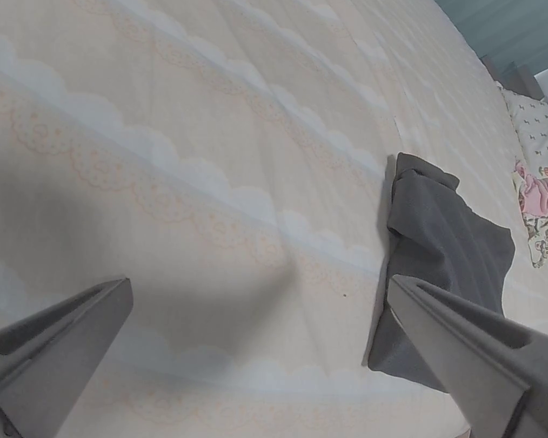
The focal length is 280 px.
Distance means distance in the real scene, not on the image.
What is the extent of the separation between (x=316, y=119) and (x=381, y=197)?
0.265 ft

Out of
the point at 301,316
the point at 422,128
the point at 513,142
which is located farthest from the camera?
the point at 513,142

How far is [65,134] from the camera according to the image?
0.091 meters

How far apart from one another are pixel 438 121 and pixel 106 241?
1.376 ft

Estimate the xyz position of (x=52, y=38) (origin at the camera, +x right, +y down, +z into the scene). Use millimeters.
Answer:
(-102, -76, 87)

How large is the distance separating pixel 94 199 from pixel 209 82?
86mm

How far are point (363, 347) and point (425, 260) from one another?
0.225ft

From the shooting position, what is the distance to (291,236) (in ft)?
0.503

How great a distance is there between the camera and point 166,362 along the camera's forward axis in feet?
0.344

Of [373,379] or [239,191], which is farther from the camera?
[373,379]

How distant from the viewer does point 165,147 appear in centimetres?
11.8

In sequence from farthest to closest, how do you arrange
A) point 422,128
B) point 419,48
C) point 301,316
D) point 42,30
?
point 419,48
point 422,128
point 301,316
point 42,30

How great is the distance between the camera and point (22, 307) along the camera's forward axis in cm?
7.7

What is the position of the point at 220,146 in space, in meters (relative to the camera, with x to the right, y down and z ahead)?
(-0.027, -0.036, 0.136)

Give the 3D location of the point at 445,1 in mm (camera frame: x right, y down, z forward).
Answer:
(1020, -1163, 1132)

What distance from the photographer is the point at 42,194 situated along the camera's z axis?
0.085 metres

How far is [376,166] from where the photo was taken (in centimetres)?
21.8

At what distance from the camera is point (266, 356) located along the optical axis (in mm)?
132

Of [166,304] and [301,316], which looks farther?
[301,316]

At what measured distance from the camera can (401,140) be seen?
25.6 centimetres

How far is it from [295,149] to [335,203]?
4.3cm

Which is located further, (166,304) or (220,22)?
(220,22)

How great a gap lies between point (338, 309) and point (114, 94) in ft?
0.538
